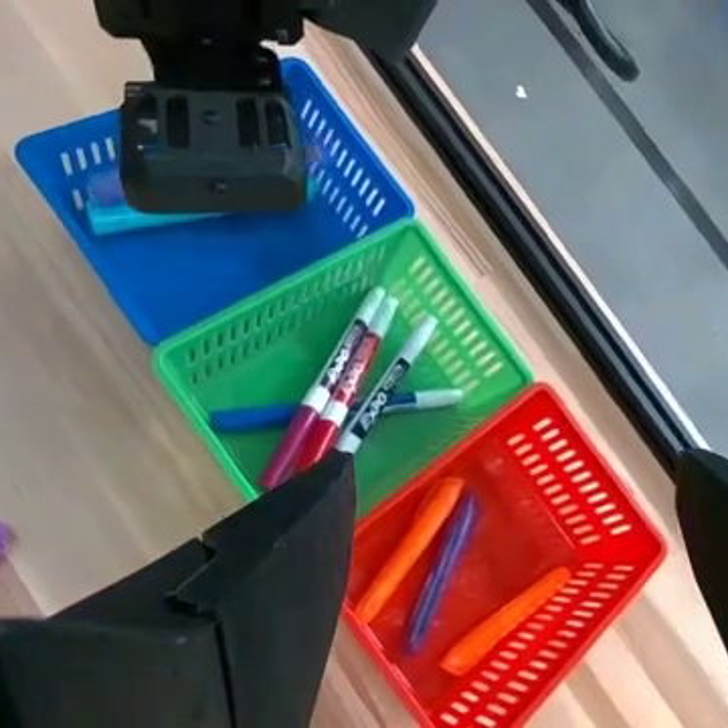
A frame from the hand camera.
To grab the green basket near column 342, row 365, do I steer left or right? left
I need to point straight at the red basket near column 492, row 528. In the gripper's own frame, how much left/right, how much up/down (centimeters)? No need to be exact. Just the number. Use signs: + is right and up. 1, -16
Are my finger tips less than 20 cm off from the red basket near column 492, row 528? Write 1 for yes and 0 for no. 0
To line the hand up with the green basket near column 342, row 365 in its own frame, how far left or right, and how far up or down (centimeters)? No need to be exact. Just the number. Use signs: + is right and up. -7, -7
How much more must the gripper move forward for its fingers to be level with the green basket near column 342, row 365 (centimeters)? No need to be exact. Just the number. 23
